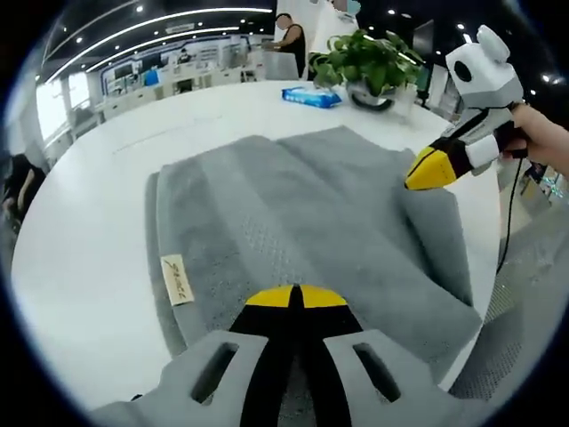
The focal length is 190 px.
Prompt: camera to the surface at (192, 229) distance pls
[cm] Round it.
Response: Depth: 14 cm.

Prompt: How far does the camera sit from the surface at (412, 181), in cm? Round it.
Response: The camera is 14 cm from the surface at (412, 181).

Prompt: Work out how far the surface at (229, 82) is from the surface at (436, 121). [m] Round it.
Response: It comes to 2.45 m.

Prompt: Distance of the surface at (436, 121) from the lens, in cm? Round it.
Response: Around 82 cm.

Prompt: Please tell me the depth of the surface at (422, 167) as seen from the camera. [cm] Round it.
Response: I'd estimate 13 cm.

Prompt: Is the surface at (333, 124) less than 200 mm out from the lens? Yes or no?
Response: no

